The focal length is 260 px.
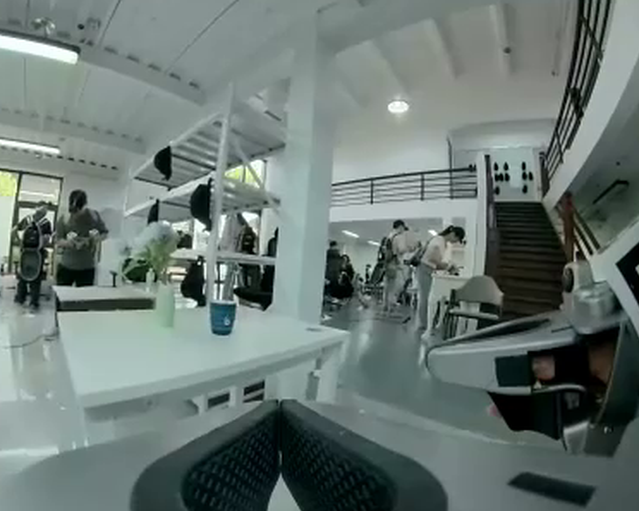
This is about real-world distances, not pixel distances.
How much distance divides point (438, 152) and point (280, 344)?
774.6 cm

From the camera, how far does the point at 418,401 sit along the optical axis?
1.535 metres

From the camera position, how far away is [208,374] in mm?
453

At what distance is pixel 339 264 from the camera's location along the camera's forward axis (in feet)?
17.490

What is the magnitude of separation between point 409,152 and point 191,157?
6577 millimetres

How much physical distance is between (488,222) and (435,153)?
191.86 inches

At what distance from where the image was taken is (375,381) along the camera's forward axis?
1830mm

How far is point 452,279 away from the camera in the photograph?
9.794 ft

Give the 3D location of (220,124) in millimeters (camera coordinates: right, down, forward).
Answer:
(-650, -912, 1612)

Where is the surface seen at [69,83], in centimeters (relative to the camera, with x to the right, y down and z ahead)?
(-294.2, -223.4, 201.3)

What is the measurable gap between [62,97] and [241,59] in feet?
8.470

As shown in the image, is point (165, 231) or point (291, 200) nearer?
point (165, 231)

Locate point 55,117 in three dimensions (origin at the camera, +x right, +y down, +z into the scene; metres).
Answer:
(-3.941, -2.273, 2.567)

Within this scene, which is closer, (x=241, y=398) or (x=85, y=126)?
(x=241, y=398)

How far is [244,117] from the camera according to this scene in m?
1.544

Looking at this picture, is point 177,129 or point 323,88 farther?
point 177,129

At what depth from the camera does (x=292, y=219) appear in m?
1.624

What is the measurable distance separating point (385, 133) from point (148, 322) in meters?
8.135

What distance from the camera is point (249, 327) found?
0.838 metres

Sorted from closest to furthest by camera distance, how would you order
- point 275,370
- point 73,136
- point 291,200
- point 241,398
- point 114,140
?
point 275,370 → point 241,398 → point 291,200 → point 73,136 → point 114,140

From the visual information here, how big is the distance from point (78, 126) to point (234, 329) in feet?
15.818

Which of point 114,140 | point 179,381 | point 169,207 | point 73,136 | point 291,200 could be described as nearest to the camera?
point 179,381

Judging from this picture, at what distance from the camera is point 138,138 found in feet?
12.374
